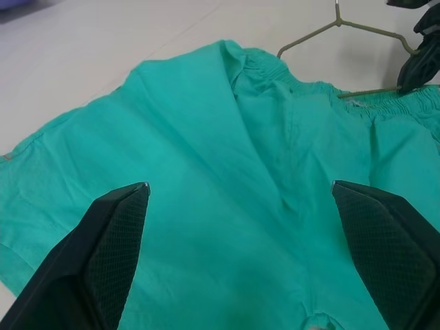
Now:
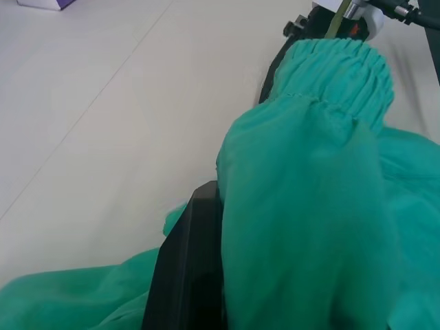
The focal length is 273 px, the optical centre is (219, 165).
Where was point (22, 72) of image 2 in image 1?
[89, 25]
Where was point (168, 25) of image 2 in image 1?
[222, 14]
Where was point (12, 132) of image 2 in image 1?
[72, 68]
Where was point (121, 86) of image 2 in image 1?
[171, 53]
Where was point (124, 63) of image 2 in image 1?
[177, 36]
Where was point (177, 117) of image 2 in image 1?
hidden
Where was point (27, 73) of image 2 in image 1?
[93, 27]
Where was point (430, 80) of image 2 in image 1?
out of view
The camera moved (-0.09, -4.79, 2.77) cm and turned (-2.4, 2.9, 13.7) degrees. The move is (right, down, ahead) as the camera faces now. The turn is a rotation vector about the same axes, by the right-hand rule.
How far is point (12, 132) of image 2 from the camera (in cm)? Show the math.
Same point in image 1: (72, 68)
Lens distortion: small
Corrected for the turn = (72, 68) rotated by (2.4, -2.9, -13.7) degrees = (30, 93)
Disparity in y = 93 − 132 = -39 px
Pixels from centre = 93 − 165 = -72 px
Depth = (focal length × move down − pixels from centre × move ahead) ÷ disparity = (273 × (-4.79) − (-72) × 2.77) ÷ (-39) = (-1307.67 − (-199.44)) ÷ (-39) = -1108.23 ÷ (-39) = 28.4 cm
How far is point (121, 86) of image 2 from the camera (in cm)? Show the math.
Same point in image 1: (171, 53)
Lens distortion: small
Corrected for the turn = (171, 53) rotated by (2.4, -2.9, -13.7) degrees = (128, 55)
Disparity in y = 55 − 86 = -31 px
Pixels from centre = 55 − 165 = -110 px
Depth = (focal length × move down − pixels from centre × move ahead) ÷ disparity = (273 × (-4.79) − (-110) × 2.77) ÷ (-31) = (-1307.67 − (-304.7)) ÷ (-31) = -1002.97 ÷ (-31) = 32.4 cm
